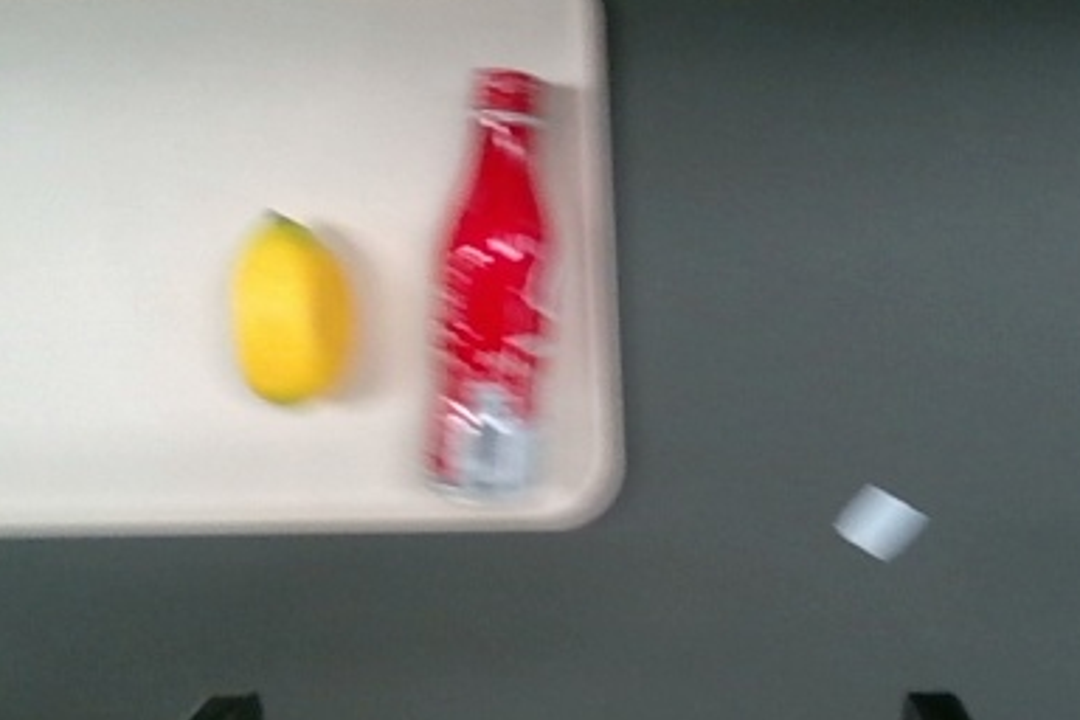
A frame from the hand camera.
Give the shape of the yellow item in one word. Oval
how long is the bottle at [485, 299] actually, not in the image ~197 millimetres
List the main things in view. Yellow fruit, red bottle, pale tray, small whitish piece
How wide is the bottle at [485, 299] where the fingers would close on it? ~48 millimetres
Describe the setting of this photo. A pale tray rests on a plain dark grey surface.
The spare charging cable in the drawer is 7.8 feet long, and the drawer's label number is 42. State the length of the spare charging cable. The spare charging cable is 7.8 feet long.
